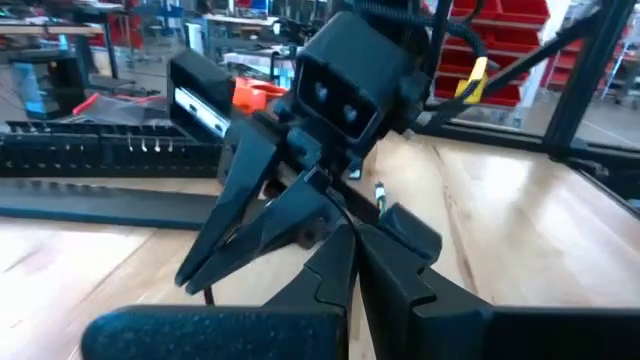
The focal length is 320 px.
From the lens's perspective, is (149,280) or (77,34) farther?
(77,34)

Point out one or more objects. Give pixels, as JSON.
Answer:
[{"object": "thin dark strand", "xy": [340, 204]}]

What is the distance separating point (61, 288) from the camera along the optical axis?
0.658ft

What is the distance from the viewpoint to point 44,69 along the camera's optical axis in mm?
2768

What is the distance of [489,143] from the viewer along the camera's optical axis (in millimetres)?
583

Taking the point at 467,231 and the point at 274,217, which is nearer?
the point at 274,217

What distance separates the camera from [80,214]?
272 millimetres

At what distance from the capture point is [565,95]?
0.52 metres

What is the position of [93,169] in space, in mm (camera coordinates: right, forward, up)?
(-245, 343, 14)

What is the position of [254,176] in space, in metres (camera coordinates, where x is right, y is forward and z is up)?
(-0.032, 0.155, 0.003)

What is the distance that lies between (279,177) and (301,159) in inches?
0.69

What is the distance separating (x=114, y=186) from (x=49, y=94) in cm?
342.9

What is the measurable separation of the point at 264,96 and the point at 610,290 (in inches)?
19.47

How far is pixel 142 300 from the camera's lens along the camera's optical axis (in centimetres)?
20.1

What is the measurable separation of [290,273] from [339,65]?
0.522 feet

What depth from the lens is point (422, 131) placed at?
598 mm

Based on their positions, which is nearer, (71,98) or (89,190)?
(89,190)

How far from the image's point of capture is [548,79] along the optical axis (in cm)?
279.8
